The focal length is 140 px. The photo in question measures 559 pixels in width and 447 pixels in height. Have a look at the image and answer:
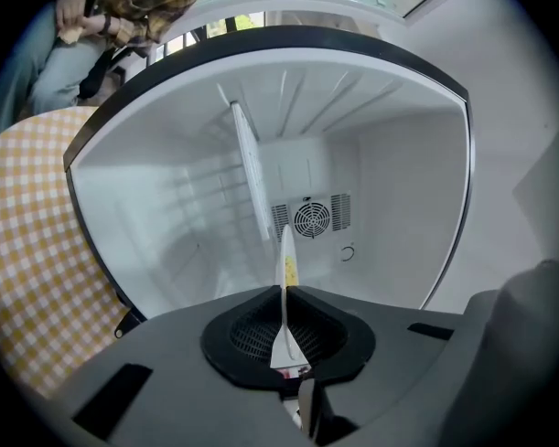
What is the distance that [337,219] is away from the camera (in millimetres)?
308

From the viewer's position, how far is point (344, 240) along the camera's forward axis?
0.332m

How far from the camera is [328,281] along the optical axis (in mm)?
343

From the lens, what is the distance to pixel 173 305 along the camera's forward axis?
0.546ft

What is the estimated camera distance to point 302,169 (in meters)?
0.262

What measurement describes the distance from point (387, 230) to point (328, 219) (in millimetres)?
126

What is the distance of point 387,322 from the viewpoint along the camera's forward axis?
0.048 m

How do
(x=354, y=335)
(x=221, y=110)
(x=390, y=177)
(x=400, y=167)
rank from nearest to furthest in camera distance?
(x=354, y=335) < (x=221, y=110) < (x=400, y=167) < (x=390, y=177)

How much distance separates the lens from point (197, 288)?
237 mm

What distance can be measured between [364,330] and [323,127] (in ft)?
0.806

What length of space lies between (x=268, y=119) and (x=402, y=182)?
21.9 centimetres

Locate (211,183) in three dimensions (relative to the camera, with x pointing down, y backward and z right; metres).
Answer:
(-0.082, -0.260, -0.139)

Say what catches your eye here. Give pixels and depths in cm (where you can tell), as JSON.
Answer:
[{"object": "plate", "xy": [284, 251]}, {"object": "fan vent", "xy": [311, 218], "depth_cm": 29.9}]

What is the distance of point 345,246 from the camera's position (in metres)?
0.338

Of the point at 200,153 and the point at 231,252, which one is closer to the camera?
the point at 200,153

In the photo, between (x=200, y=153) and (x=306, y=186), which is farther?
(x=306, y=186)

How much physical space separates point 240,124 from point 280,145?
0.571ft

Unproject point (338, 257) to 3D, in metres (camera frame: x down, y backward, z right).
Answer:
(0.091, -0.349, 0.156)
